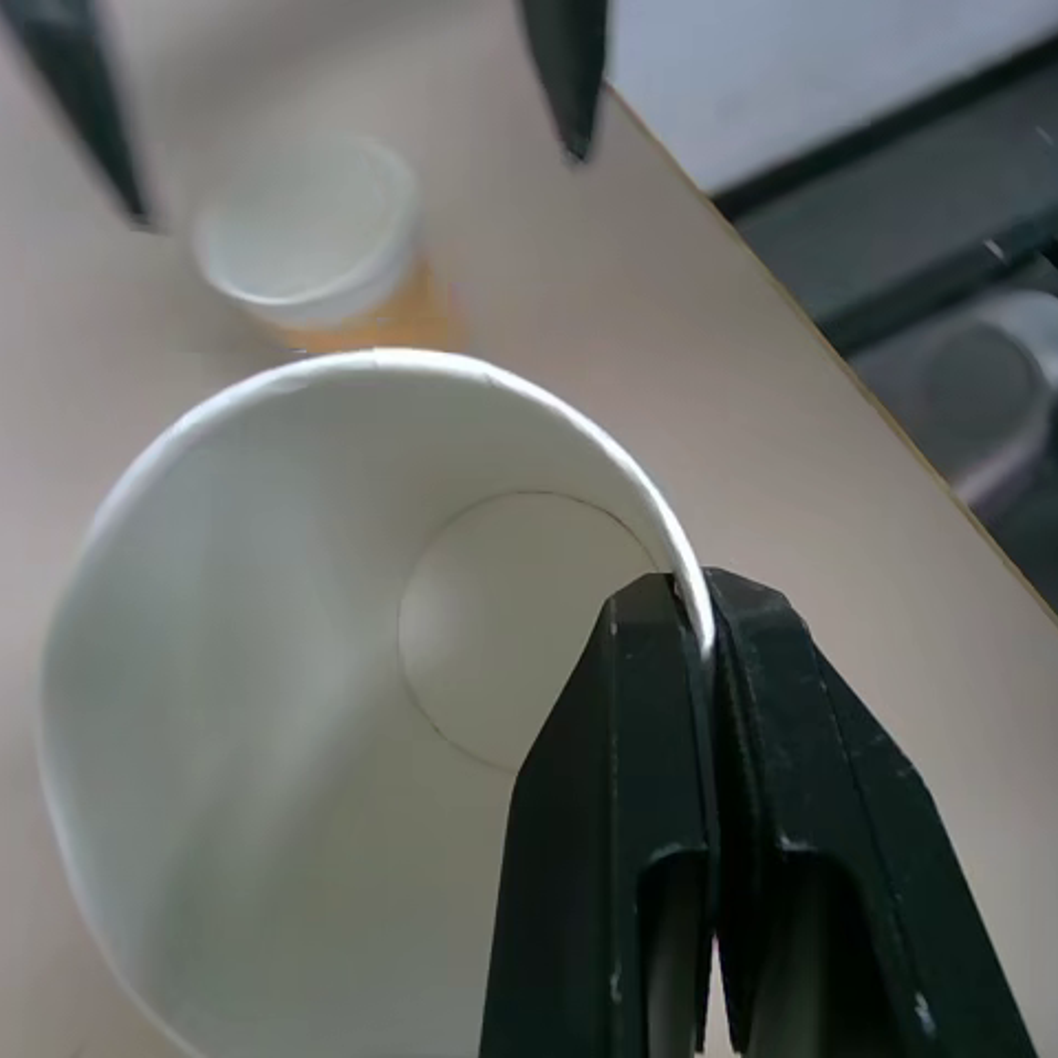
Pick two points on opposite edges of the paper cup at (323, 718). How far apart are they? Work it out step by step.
True size ≈ 7.0 cm
Edge pixels: (150, 1014), (522, 382)
Apparent size = √((522 − 150)² + (1014 − 382)²) = 733 px
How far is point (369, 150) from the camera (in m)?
0.281
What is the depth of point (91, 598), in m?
0.088
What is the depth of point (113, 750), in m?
0.093
